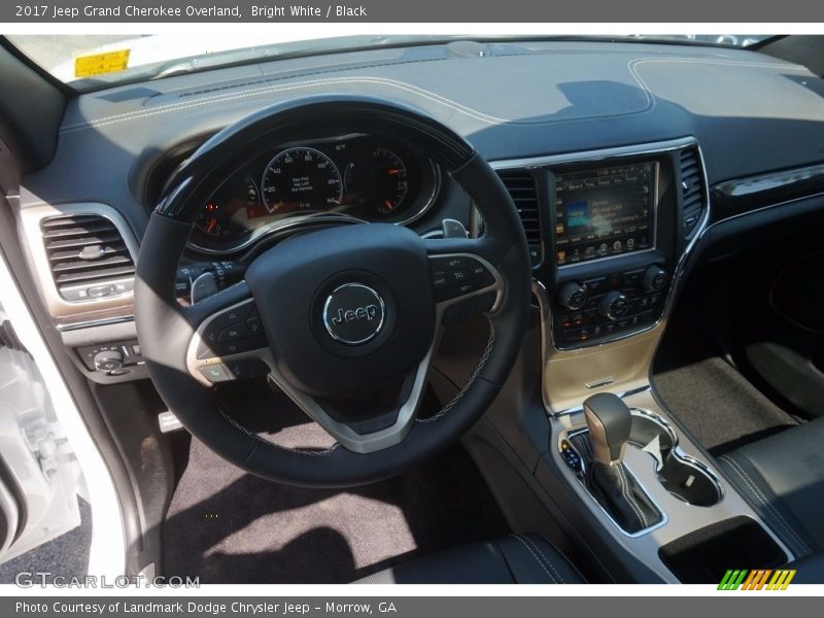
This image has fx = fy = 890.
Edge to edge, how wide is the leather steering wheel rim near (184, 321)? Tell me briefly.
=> 0.380 m, roughly.
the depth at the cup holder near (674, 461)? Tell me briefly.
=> Maybe 1.193 m.
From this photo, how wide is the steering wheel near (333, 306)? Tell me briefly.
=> Something like 0.387 m.
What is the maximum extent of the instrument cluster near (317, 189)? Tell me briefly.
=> Roughly 0.273 m.
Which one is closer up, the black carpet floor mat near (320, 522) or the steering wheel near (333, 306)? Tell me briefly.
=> It's the steering wheel.
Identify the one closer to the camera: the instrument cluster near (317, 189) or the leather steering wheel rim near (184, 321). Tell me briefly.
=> The leather steering wheel rim is the nearer one.
